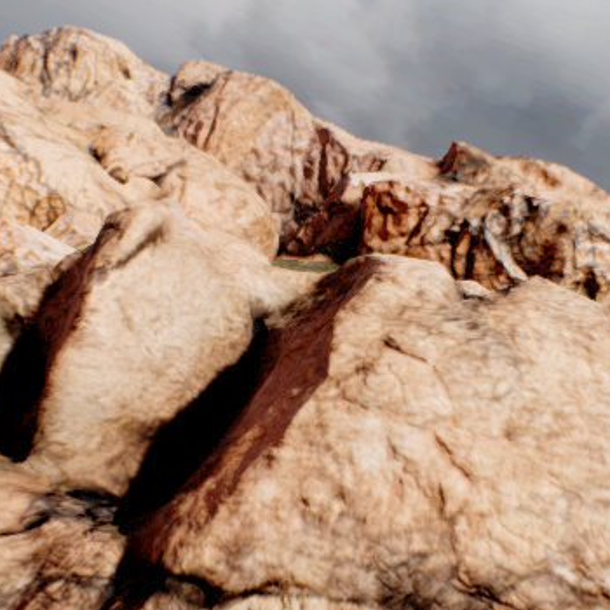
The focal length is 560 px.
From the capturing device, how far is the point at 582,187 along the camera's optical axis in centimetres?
7549

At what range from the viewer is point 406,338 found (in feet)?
11.5

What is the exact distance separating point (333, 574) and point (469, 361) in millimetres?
1438

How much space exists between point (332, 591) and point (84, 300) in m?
3.54

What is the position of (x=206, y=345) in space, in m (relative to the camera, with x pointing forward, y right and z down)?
(5.64, -0.95, 0.42)

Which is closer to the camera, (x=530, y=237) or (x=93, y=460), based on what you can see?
(x=93, y=460)

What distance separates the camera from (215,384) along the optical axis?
560 centimetres

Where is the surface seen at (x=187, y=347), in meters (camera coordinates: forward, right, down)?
(5.50, -1.11, 0.43)

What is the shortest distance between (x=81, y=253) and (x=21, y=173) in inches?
1634

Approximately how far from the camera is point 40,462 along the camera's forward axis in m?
4.78

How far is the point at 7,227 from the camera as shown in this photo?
1210 inches

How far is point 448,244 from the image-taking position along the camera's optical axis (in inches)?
2300

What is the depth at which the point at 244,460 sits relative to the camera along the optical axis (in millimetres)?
3332

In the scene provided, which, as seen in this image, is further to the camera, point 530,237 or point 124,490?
point 530,237

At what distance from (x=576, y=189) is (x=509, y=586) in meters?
83.3

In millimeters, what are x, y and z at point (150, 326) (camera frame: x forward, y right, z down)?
(5288, -1396, 216)

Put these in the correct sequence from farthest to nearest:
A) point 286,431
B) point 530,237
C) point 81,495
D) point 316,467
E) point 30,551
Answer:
point 530,237, point 81,495, point 30,551, point 286,431, point 316,467

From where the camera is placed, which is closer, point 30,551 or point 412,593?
point 412,593

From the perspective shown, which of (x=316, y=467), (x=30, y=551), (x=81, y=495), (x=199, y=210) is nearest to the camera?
(x=316, y=467)

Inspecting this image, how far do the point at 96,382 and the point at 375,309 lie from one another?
255cm

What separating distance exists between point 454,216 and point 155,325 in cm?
5820

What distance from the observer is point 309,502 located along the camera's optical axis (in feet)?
9.42

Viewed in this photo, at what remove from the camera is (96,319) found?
4995 millimetres
